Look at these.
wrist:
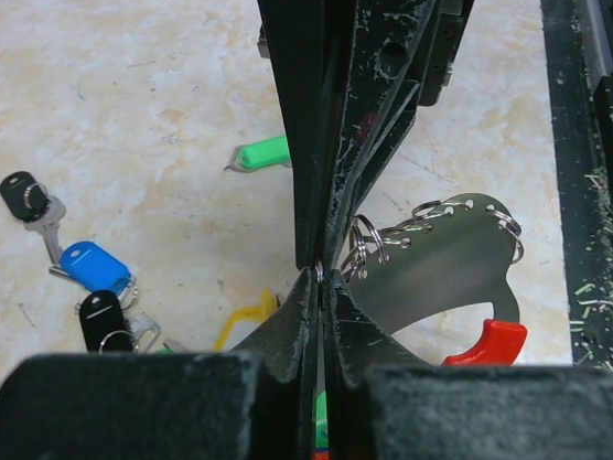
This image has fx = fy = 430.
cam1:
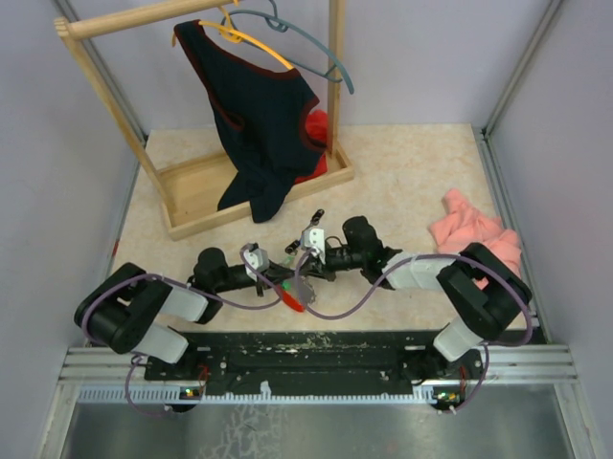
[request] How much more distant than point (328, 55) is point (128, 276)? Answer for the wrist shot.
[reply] ~125mm
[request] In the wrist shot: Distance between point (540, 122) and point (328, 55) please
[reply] ~249mm
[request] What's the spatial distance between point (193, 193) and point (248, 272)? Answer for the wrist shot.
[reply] ~73mm
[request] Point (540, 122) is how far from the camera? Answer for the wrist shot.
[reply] ~306mm
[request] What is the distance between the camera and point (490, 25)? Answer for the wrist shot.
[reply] ~380mm
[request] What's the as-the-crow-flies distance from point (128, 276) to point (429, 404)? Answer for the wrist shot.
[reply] ~242mm
